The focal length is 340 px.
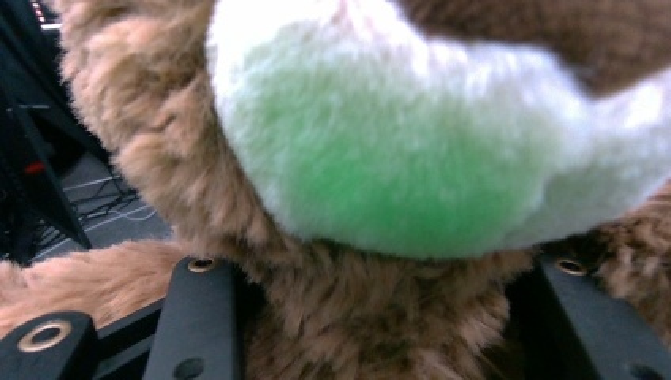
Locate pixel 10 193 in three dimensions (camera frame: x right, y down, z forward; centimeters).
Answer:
(-140.1, 1.6, 146.9)

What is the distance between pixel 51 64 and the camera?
1.435 metres

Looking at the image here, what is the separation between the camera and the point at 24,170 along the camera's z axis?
139.2 centimetres

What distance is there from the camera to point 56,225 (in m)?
1.505

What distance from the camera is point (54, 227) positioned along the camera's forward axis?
151.4 cm

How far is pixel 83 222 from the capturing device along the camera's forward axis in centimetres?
177.7

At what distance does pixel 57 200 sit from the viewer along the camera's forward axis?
142.0 cm

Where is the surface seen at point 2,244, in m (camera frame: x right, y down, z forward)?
(-1.414, 0.231, 1.449)

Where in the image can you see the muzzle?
(396, 149)

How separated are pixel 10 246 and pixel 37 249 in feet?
0.325

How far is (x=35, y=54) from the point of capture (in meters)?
1.380

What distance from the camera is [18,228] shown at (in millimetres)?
1506
